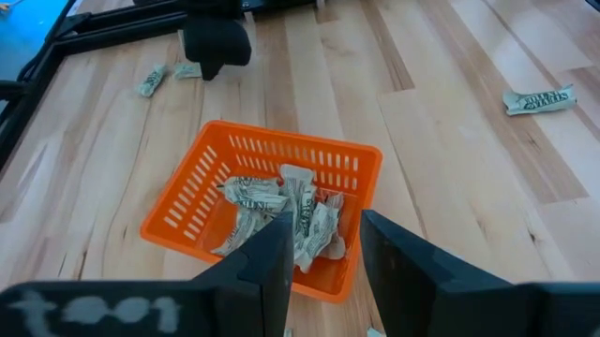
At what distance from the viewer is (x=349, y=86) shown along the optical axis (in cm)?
34.6

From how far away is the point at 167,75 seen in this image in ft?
1.347

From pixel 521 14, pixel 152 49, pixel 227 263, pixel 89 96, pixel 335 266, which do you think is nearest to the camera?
pixel 227 263

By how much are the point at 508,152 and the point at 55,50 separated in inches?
24.68

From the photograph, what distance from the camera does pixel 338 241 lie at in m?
0.230

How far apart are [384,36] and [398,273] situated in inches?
14.94

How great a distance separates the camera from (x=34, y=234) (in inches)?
11.78

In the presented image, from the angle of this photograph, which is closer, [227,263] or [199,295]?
[199,295]

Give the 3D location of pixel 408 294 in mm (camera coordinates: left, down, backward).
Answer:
(-25, 28, -70)

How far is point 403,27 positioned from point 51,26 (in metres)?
0.553

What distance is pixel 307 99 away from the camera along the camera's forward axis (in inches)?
13.52

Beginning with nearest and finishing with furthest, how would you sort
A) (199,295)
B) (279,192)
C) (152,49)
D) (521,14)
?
(199,295) < (279,192) < (521,14) < (152,49)

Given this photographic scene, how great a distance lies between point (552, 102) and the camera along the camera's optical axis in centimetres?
28.1

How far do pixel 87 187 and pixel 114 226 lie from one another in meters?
0.068

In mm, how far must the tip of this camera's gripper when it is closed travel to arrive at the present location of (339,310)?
139

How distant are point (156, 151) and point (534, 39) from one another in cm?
44.6

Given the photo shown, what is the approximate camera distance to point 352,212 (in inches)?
10.10

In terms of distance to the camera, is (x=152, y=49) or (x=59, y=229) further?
(x=152, y=49)

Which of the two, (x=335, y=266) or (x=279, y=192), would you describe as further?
(x=279, y=192)

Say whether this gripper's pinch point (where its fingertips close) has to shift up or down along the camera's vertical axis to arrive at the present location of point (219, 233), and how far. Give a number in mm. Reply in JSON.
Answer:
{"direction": "down", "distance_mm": 35}

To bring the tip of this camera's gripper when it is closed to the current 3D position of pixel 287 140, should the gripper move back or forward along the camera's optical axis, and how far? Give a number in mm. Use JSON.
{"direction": "forward", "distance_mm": 137}

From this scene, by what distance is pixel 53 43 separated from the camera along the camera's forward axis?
46.8 centimetres

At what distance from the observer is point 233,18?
1.062 feet

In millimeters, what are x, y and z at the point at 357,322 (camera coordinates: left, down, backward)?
(-39, 107, -214)

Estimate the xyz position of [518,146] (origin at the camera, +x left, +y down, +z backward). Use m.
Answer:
(-0.195, -0.022, -0.271)

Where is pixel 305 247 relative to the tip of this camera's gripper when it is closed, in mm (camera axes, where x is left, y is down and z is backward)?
(8, 35, -106)

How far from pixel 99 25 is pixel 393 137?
20.14 inches
